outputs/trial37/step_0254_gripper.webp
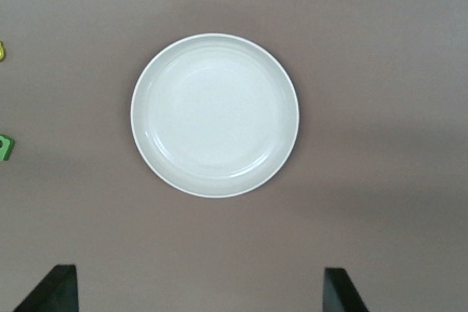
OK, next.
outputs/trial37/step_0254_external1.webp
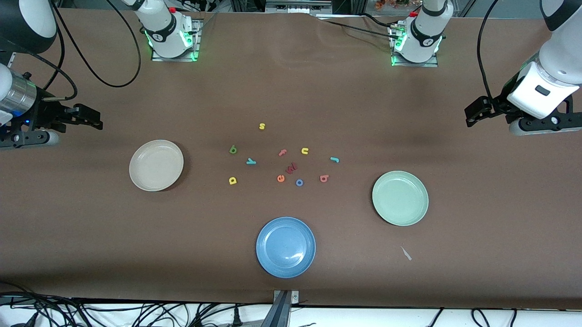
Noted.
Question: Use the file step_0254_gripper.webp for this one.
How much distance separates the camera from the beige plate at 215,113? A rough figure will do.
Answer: about 511 mm

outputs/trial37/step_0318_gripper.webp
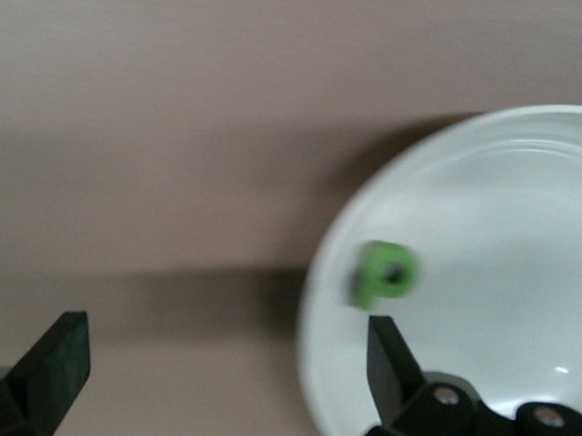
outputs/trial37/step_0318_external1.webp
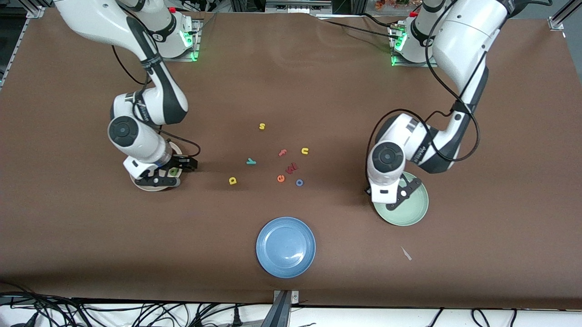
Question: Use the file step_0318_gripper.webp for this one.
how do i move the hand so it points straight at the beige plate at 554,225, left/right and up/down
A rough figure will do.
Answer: 143 mm right, 21 mm up

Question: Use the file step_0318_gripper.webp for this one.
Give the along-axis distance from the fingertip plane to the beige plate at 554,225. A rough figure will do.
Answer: about 51 mm

